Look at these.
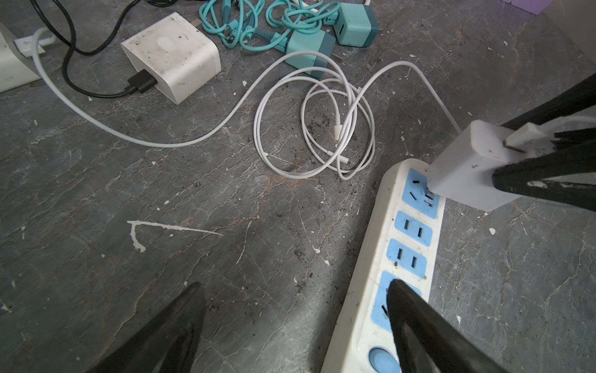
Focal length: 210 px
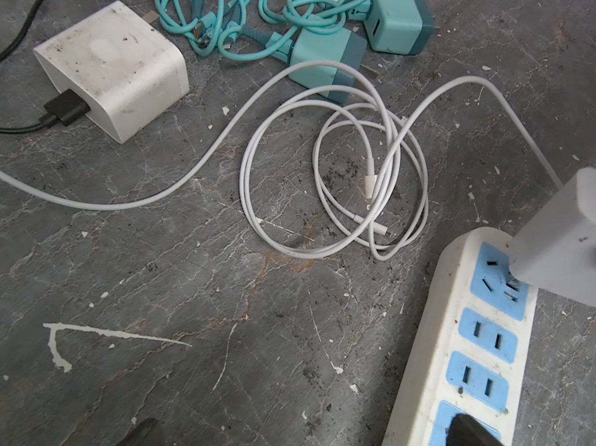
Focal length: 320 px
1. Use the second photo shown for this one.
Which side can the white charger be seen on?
left
